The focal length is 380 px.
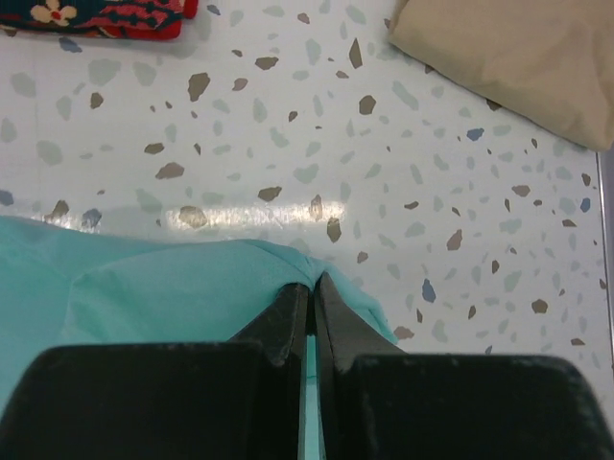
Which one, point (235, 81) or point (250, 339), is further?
point (235, 81)

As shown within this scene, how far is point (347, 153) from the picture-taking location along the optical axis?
0.320m

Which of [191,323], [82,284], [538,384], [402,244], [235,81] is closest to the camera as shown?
[538,384]

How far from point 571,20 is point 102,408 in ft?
1.510

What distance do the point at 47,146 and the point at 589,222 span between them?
0.489m

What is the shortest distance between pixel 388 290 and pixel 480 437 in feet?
0.990

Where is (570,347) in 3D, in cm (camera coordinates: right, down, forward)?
(25.5, 11.1, 37.2)

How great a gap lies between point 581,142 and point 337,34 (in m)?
0.261

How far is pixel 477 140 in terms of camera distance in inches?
13.88

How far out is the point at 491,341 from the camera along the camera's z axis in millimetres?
349

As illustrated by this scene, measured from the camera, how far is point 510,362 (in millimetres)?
33

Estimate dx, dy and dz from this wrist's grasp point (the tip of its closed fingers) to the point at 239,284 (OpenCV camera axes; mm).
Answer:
(-33, 4, 23)

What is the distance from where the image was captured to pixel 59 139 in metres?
0.266

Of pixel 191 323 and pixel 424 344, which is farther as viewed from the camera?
pixel 424 344

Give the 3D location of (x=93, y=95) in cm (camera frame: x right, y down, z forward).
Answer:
(-16.1, -10.3, 27.2)

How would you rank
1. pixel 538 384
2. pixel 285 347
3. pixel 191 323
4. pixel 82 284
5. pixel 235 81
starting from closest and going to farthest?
pixel 538 384 < pixel 285 347 < pixel 191 323 < pixel 82 284 < pixel 235 81

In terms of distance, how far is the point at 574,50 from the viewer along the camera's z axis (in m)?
0.342

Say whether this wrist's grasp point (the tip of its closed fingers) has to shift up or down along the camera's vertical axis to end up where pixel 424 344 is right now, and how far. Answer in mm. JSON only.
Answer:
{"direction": "down", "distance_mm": 78}

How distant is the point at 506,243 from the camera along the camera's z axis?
0.357m

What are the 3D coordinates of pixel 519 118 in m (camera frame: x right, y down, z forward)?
(0.200, -0.115, 0.366)

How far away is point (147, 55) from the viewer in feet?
0.926

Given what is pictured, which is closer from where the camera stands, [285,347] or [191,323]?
[285,347]

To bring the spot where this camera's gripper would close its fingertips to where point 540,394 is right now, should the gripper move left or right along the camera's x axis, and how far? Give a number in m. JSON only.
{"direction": "right", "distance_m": 0.020}

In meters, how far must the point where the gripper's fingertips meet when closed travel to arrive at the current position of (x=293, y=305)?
0.043

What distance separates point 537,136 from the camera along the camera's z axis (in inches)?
14.59

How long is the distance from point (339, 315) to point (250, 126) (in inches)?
9.30

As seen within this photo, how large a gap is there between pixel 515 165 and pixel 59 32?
1.289ft
